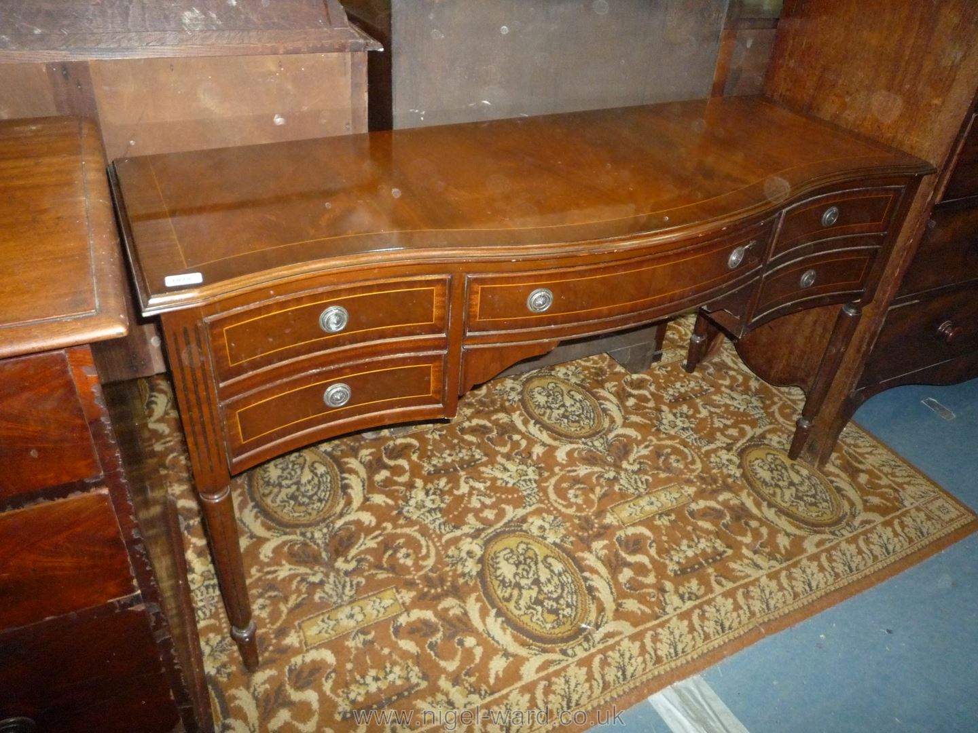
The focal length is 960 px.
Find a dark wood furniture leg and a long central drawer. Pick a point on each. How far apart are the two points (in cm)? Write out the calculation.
Dark wood furniture leg: at (211, 472), depth ≈ 161.8 cm
Long central drawer: at (612, 286), depth ≈ 175.0 cm
Difference across the image ≈ 76.7 cm
Depth difference = 175.0 − 161.8 = 13.2 cm
Distance = √(difference across the image² + depth difference²) = √(76.7² + 13.2²) = 77.8 cm
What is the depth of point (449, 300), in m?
1.642
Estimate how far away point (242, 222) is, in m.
1.577
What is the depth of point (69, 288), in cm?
128.2
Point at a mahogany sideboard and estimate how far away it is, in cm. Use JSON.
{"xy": [481, 262], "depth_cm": 160.6}
